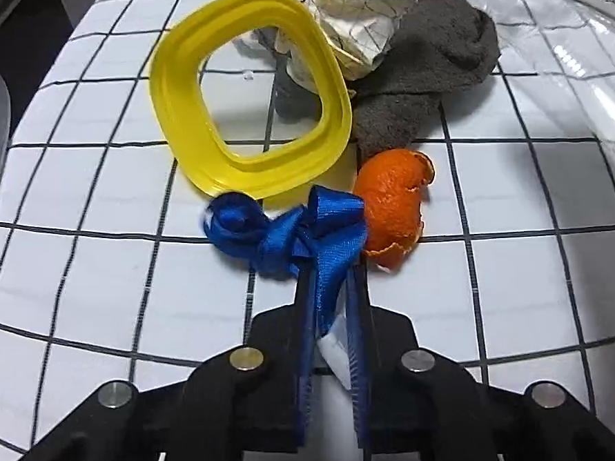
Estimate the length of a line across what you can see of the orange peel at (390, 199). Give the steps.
Actual size ≈ 4.2 cm
Edge pixels: (376, 266), (401, 148)
Apparent size = √((401 − 376)² + (266 − 148)²) = 121 px
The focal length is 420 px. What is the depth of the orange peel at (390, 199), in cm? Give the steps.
Distance = focal length × actual size / apparent size = 420 × 4.2 / 121 = 14.6 cm
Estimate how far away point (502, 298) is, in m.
0.14
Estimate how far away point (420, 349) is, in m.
0.08
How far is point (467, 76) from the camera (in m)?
0.17
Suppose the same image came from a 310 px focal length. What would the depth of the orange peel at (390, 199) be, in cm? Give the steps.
Distance = focal length × actual size / apparent size = 310 × 4.2 / 121 = 10.8 cm
